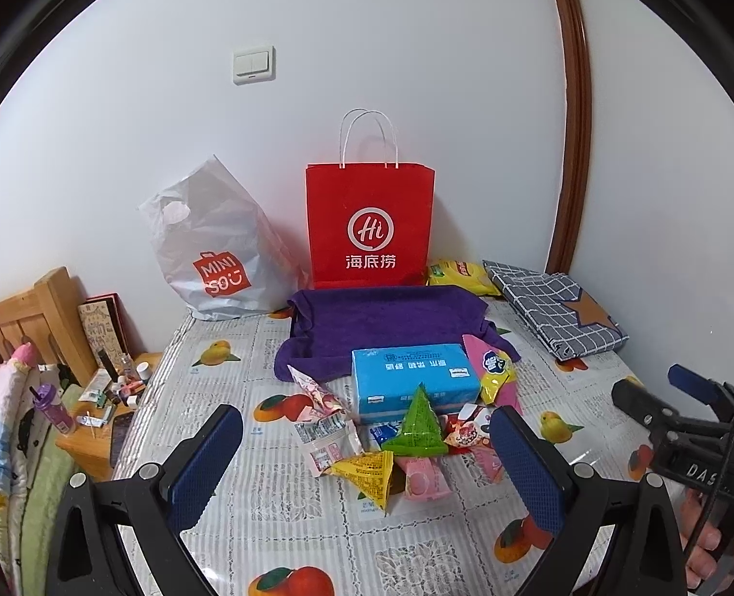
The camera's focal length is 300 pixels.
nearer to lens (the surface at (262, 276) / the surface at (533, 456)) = the surface at (533, 456)
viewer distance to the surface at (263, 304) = 21.4 in
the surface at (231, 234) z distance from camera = 17.4 in
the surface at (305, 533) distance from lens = 8.5 in
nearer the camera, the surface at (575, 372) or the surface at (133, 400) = the surface at (575, 372)
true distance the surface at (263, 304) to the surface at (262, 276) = 2.5 in
